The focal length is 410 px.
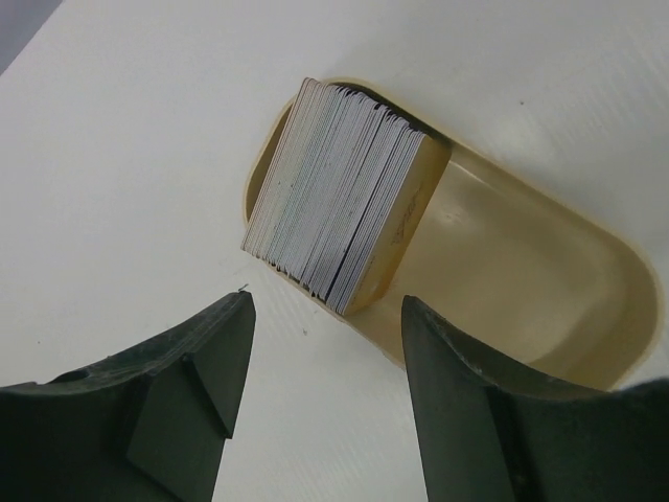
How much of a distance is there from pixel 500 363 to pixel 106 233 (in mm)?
311

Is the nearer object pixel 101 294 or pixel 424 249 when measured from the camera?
pixel 424 249

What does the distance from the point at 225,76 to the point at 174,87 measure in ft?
0.135

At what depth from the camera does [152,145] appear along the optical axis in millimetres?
282

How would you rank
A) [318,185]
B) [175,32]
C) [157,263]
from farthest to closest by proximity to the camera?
[157,263] → [175,32] → [318,185]

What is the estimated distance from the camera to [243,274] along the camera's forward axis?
0.882 ft

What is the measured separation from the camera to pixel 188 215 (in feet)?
0.915

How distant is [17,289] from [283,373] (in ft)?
0.884

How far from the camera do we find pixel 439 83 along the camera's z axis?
0.209m

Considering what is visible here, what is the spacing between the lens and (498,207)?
205 millimetres

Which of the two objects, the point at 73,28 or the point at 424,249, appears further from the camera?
the point at 73,28

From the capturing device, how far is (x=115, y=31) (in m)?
0.281

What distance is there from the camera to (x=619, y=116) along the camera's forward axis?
18.4cm

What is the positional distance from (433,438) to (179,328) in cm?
6.8

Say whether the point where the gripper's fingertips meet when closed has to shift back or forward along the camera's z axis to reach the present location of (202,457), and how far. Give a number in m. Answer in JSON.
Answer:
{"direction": "back", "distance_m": 0.054}

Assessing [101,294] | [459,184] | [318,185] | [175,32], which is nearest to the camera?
[318,185]

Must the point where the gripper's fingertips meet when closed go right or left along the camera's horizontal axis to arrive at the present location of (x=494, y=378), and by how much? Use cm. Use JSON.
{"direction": "right", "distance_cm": 3.3}

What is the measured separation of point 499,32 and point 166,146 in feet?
0.703

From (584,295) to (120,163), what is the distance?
0.307 m

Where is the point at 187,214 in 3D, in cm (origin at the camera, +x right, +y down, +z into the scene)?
(-10.3, -2.7, 27.9)

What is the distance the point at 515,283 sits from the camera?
0.206 metres

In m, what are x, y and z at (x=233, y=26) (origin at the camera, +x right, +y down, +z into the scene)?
(-0.064, -0.139, 0.248)

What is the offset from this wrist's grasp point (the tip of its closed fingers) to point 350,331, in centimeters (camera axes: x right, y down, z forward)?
(1.2, 2.9, 9.6)

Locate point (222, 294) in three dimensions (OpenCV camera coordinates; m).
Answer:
(-0.079, 0.027, 0.277)

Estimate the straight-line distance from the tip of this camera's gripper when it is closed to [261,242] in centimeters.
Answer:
5.7

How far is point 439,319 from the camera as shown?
4.47 inches
